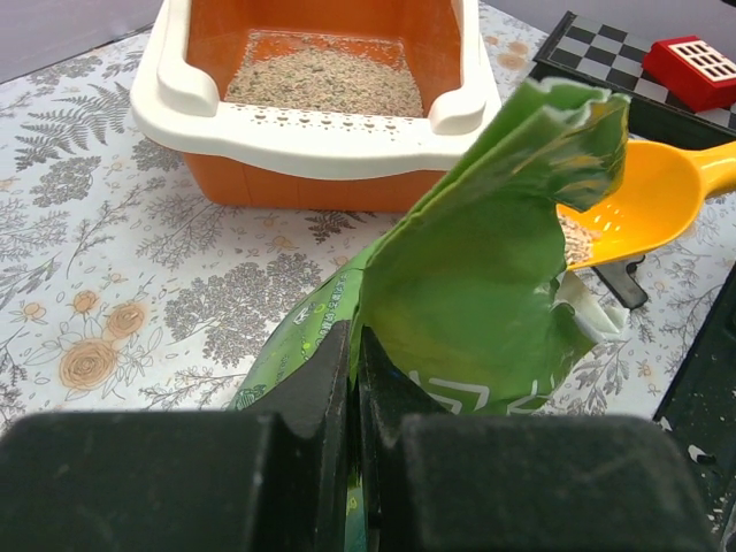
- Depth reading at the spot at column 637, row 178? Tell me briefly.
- Roughly 9.2 inches from the viewpoint.
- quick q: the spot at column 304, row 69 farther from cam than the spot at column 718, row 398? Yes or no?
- yes
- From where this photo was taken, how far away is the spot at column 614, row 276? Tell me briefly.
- Maybe 16.1 inches.
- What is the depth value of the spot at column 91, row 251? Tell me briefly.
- 15.2 inches.
